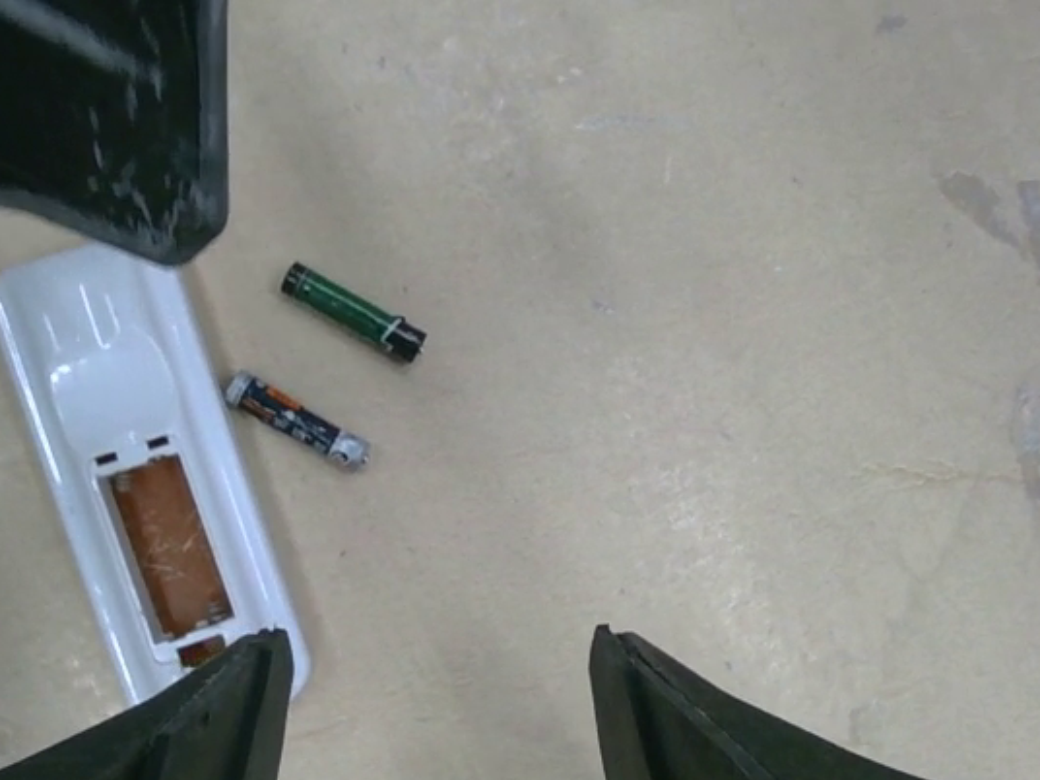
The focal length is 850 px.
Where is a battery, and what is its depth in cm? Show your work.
Pixel: (268, 402)
Edge pixels: (228, 382), (365, 459)
Apparent size = sqrt((365 - 228)^2 + (459 - 382)^2) = 157 px
True size: about 4.3 cm
Distance = focal length * true size / apparent size = 850 * 4.3 / 157 = 23.3 cm
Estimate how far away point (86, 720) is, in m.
0.23
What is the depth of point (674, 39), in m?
0.26
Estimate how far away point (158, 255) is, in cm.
12.6
